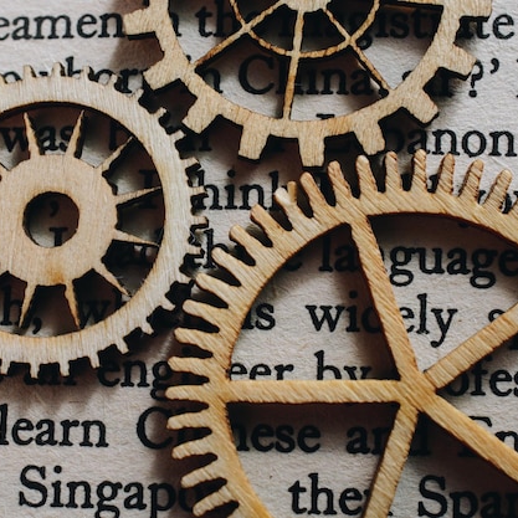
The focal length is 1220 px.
What's the range from the camera to the gear center hole at pixel (51,219) in inches? It's roughly 3.9 inches from the lens.
camera to the gear spoke at pixel (313,391) distance pls
Give it in inches. 3.7 inches, roughly.
Depth reading at the spot at pixel (128,127) in inches? Roughly 3.8 inches.
what is distance of the spot at pixel (50,83) to the camera
Give it in inches. About 3.9 inches from the camera.
